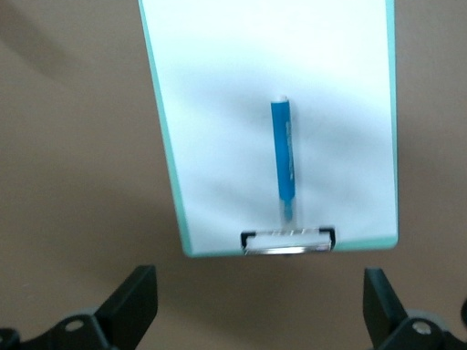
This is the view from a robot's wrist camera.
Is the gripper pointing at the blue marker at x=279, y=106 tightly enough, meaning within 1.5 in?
no
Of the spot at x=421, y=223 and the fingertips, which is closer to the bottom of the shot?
the fingertips
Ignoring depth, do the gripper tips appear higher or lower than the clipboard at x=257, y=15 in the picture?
lower
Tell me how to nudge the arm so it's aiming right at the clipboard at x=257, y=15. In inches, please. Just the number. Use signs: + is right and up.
-0.5, +6.3
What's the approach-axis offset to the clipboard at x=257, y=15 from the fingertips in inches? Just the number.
6.5
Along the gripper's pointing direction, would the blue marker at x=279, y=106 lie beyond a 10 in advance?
no
